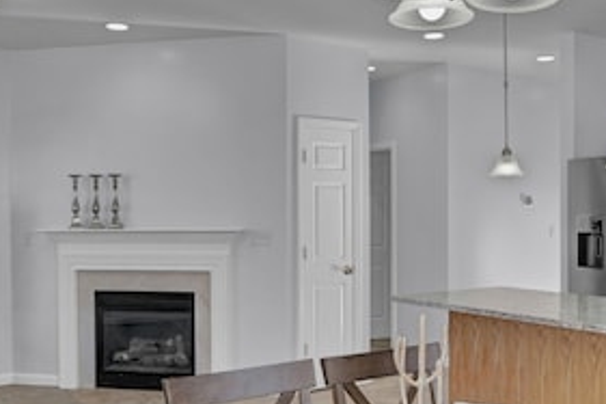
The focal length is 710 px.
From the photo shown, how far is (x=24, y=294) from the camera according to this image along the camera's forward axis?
5.81 meters

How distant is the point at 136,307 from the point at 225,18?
237 centimetres

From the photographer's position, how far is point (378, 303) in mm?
7519

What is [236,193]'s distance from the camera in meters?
5.51

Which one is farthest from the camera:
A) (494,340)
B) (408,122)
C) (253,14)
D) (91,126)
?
(408,122)

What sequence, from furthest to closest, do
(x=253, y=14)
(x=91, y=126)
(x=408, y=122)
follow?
(x=408, y=122) > (x=91, y=126) > (x=253, y=14)

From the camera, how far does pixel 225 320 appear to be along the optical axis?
5.43 metres

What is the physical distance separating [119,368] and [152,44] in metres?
2.59

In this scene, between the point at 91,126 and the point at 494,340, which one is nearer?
the point at 494,340

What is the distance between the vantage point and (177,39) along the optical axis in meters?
5.57

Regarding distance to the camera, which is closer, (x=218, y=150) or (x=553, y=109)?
(x=218, y=150)

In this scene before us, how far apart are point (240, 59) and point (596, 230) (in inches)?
115

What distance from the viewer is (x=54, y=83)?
5.79 meters

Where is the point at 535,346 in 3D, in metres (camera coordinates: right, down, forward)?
(1.15, 0.72, 3.44)

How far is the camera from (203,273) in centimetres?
549

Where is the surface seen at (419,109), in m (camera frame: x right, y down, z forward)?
(1.15, -0.91, 6.91)

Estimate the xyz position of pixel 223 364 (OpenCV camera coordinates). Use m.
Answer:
(-0.61, 1.24, 5.42)

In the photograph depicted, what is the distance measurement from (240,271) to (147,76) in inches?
67.0

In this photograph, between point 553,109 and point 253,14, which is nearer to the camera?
point 253,14

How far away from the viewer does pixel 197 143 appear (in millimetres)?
5564

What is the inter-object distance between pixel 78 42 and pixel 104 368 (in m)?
2.59

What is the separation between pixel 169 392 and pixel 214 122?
12.5 feet

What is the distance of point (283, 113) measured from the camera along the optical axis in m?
5.42
